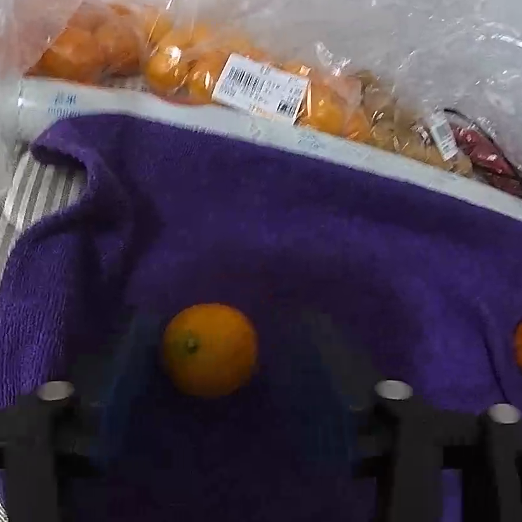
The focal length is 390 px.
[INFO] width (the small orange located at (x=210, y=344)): 2.9 cm
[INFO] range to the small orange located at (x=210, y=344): 10.8 cm
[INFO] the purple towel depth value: 10.7 cm
